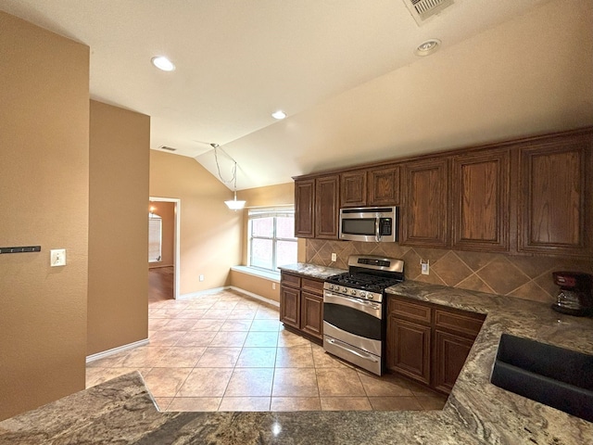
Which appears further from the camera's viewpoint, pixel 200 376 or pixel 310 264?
pixel 310 264

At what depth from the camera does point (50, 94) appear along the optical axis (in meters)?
1.77

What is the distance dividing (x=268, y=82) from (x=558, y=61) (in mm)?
2151

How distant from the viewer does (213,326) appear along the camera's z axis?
383 centimetres

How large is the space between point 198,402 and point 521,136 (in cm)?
376

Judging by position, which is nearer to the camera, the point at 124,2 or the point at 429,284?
the point at 124,2

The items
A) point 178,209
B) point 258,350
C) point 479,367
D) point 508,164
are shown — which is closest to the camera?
point 479,367

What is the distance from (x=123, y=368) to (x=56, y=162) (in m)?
2.25

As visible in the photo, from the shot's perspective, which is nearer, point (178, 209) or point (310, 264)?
point (310, 264)

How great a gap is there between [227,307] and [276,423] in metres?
4.22

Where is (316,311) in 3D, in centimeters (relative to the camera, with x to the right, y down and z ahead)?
(27, 120, 329)

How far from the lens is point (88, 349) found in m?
2.79

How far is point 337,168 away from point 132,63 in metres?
2.58

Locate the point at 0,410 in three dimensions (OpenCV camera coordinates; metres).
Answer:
(-1.92, 1.22, 1.58)

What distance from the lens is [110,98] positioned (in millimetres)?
2699

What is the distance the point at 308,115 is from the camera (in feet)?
9.53

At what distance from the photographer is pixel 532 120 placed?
6.76ft

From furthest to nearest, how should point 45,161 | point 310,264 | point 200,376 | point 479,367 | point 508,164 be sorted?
point 310,264, point 200,376, point 508,164, point 45,161, point 479,367

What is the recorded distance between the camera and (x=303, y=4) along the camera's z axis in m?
1.45

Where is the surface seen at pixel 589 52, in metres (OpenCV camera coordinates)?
(1.88, -1.09, 1.56)

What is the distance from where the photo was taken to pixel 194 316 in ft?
13.9

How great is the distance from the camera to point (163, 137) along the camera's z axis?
3934mm

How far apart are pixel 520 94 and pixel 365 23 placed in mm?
1383
